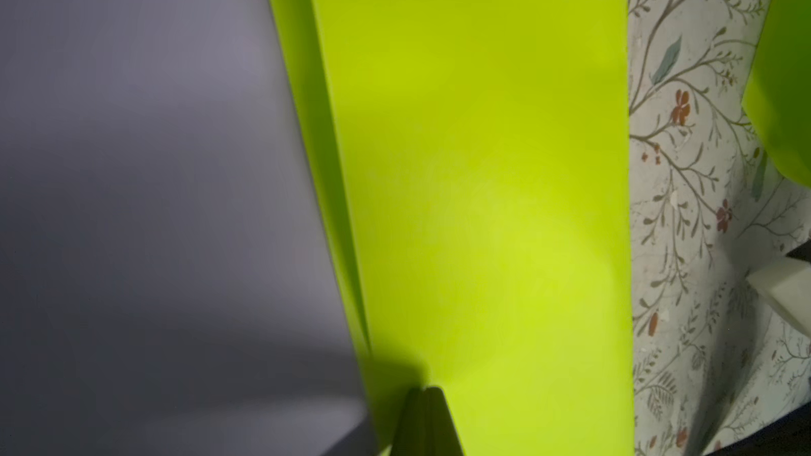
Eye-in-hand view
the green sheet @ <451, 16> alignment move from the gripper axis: 0.007 metres right and 0.090 metres up
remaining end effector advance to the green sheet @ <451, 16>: 0.032 metres
